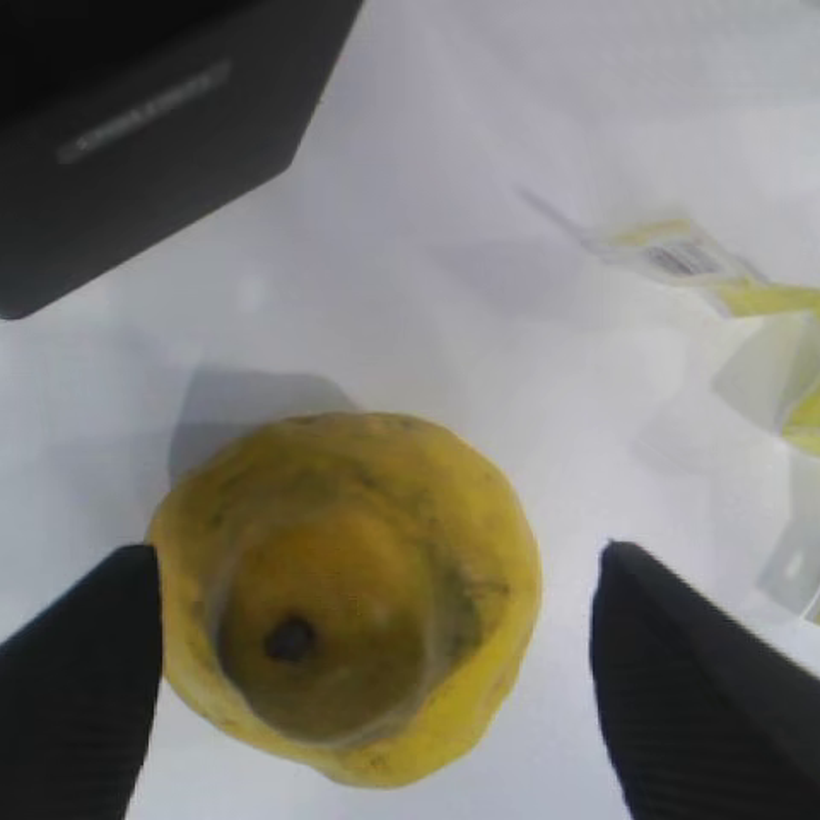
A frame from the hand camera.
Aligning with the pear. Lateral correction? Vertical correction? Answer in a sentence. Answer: Shift 0.3 cm to the left and 0.8 cm up.
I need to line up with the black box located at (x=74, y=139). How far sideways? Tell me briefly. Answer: Something like 3.5 cm to the left.
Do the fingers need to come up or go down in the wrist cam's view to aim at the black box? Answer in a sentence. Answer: Camera frame says up.
